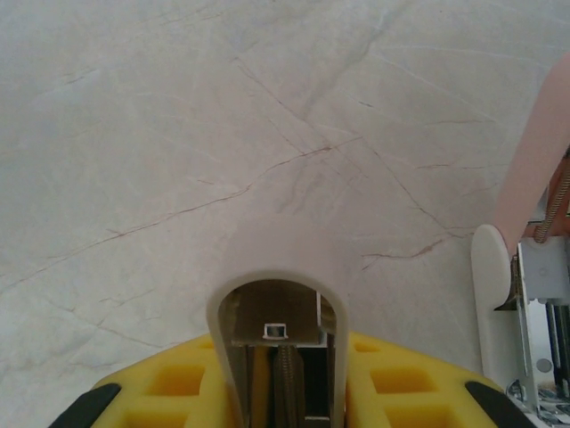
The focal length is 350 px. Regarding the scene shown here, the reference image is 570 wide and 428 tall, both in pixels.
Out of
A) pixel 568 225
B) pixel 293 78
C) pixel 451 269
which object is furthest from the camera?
pixel 293 78

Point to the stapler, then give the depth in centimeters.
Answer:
[278,312], 6.1 centimeters

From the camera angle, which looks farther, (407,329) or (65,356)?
(65,356)

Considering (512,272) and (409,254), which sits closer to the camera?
(512,272)

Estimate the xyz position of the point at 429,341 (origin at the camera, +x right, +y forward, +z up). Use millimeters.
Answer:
(54, 125, -46)

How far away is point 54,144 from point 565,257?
0.206 meters

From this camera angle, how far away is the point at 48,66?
0.171 metres

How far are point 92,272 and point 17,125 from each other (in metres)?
0.085

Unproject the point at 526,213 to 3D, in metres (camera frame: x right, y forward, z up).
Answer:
(0.065, 0.092, 0.000)

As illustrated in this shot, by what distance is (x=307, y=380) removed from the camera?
7.0 centimetres

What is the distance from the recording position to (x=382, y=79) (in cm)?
14.0

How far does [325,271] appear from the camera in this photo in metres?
0.055

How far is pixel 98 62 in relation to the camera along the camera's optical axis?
0.166 metres

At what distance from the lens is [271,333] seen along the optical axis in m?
0.061

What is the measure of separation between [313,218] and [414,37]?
0.083 metres

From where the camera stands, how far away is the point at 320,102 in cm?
14.3

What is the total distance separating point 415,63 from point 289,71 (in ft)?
0.166

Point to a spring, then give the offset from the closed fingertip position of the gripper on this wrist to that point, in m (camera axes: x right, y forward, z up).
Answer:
(553,209), offset (0.071, -0.001, 0.037)

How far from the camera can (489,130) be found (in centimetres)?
13.0
